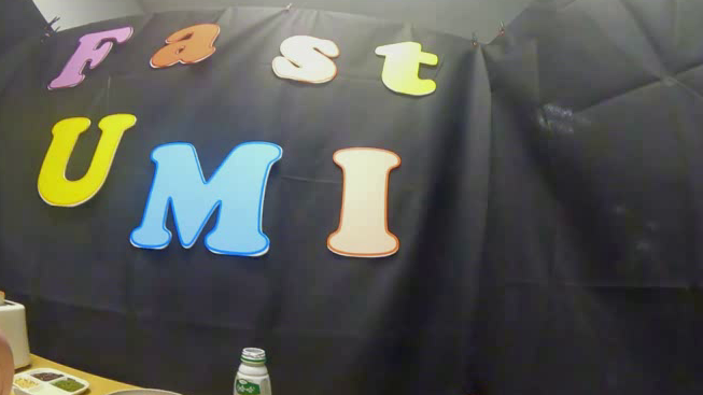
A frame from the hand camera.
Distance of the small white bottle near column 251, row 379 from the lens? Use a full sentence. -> Along the camera's viewing axis, the small white bottle near column 251, row 379 is 442 millimetres out.
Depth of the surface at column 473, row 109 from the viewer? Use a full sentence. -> From where the picture was taken, the surface at column 473, row 109 is about 1003 millimetres away.
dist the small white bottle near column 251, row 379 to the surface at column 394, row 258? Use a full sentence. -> The direct distance between the small white bottle near column 251, row 379 and the surface at column 394, row 258 works out to 466 millimetres.
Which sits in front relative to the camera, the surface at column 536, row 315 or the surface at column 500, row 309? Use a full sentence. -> Between the surface at column 536, row 315 and the surface at column 500, row 309, the lens is nearest to the surface at column 536, row 315.
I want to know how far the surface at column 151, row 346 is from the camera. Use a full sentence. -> The distance between the lens and the surface at column 151, row 346 is 639 millimetres.
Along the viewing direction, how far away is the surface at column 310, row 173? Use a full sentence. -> Looking through the camera, the surface at column 310, row 173 is about 859 millimetres away.
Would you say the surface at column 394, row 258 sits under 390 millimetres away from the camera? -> Nope
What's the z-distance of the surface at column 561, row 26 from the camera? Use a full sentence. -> The camera is separated from the surface at column 561, row 26 by 725 millimetres.
